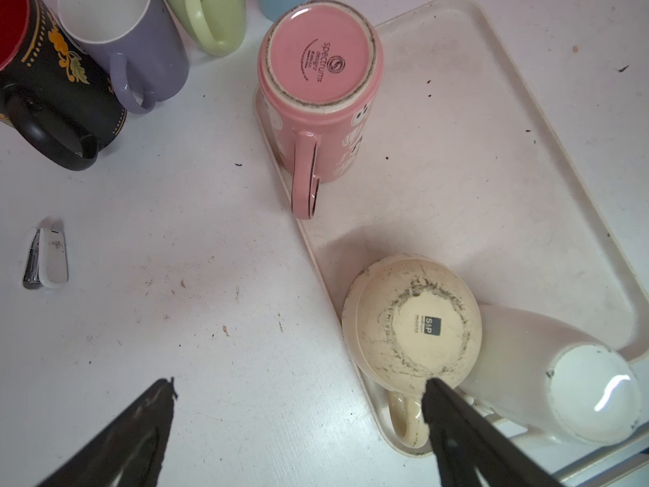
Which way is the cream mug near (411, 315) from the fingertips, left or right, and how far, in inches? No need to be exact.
Should be 3in to the right.
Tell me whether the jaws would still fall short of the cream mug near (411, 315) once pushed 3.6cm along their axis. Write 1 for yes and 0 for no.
1
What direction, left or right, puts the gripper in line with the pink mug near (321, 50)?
Easy: right.
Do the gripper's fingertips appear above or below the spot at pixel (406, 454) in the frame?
In the frame, the gripper's fingertips are above the spot at pixel (406, 454).
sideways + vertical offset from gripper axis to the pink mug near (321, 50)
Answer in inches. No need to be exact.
Shift 1in to the right and 4in up.
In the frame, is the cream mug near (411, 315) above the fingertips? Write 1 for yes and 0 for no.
1.
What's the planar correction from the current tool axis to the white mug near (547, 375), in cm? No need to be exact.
Go 15cm to the right and 5cm down.
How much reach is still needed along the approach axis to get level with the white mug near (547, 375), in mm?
49mm in the pointing direction.
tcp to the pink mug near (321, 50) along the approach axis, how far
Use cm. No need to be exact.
Approximately 16cm.
